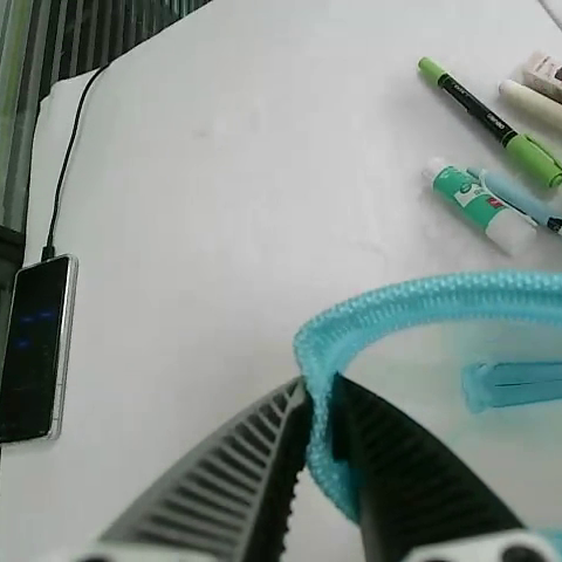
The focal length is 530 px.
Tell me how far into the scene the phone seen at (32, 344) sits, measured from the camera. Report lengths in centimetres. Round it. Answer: 36
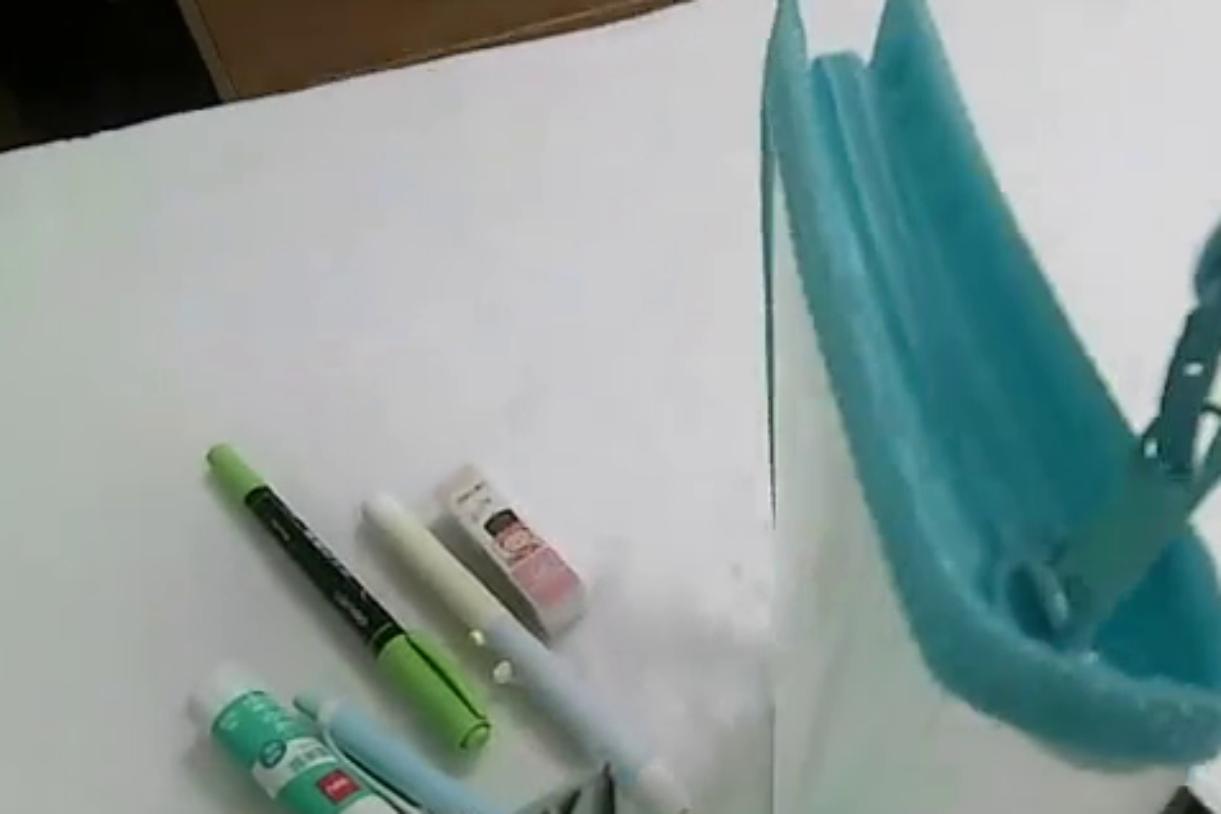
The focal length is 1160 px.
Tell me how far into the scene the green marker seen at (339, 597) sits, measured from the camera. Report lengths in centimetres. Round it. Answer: 31
